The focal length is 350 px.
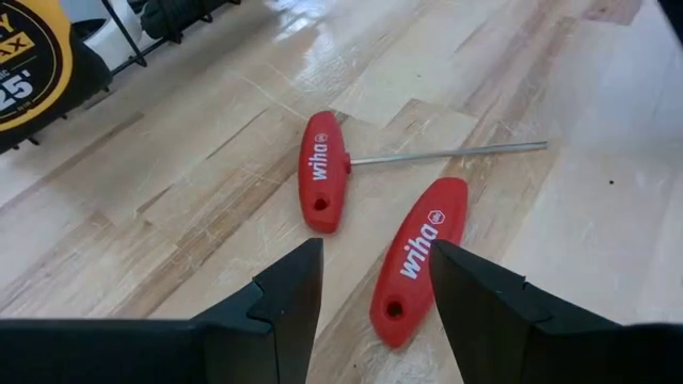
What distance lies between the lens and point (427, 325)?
5.26 inches

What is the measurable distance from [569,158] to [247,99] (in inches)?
7.91

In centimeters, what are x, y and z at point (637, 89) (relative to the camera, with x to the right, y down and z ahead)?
(16.3, -5.9, 19.1)

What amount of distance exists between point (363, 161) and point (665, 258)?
13.6 centimetres

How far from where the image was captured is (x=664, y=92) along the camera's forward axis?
0.186 metres

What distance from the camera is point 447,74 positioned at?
0.740 feet

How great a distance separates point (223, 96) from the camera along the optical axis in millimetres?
251

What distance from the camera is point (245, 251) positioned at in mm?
167

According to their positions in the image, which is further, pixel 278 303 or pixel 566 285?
pixel 566 285

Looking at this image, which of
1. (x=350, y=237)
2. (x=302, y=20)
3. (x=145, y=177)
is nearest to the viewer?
(x=350, y=237)

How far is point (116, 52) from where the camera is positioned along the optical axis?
228 mm

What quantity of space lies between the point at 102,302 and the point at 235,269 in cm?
6.5

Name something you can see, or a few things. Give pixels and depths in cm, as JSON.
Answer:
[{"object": "yellow tape measure", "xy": [27, 75], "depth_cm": 14.6}]

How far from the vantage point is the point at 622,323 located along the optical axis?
123 millimetres

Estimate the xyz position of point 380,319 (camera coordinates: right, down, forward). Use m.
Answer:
(0.013, 0.046, 0.127)

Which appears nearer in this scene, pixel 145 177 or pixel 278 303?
pixel 278 303

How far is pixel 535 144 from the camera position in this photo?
0.179 metres

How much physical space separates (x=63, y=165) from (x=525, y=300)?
282 millimetres
